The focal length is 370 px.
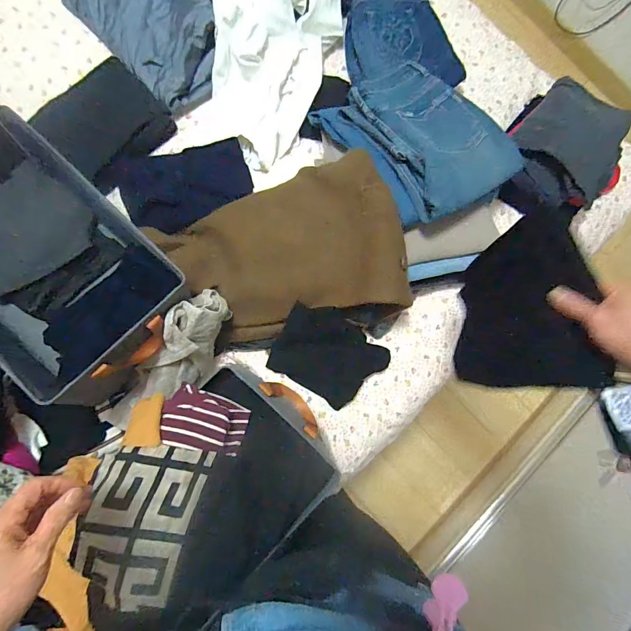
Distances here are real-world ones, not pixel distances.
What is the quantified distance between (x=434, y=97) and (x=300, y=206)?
355mm

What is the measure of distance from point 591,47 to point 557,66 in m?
0.163

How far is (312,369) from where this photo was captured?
817mm

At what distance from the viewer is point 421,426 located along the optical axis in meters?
1.495

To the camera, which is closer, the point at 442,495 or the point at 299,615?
the point at 299,615

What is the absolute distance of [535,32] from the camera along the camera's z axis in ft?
5.452

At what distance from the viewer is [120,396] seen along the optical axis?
0.764 m

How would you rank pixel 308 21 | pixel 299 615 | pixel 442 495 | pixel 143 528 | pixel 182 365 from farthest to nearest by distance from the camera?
pixel 442 495
pixel 308 21
pixel 182 365
pixel 143 528
pixel 299 615

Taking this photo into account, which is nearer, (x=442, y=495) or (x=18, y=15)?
(x=18, y=15)

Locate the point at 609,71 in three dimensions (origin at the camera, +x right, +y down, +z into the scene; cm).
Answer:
(121.8, -101.2, 154.7)

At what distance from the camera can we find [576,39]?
1.576 m

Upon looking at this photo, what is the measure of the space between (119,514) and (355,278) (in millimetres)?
549

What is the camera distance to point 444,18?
95.1cm

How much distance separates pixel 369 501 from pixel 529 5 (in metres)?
2.188

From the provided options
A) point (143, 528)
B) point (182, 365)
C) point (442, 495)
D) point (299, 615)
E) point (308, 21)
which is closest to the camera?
point (299, 615)

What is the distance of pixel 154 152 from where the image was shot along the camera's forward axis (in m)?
0.838

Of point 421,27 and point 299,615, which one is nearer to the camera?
point 299,615

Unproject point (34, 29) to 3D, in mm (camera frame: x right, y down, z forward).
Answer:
(-659, -672, 875)

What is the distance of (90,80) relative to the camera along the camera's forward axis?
34.73 inches

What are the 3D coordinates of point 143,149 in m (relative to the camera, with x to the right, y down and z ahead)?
(-0.387, -0.373, 0.836)

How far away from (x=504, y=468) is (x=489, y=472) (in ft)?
0.206

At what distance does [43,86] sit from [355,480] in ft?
5.052

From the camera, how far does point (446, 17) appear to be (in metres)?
0.950
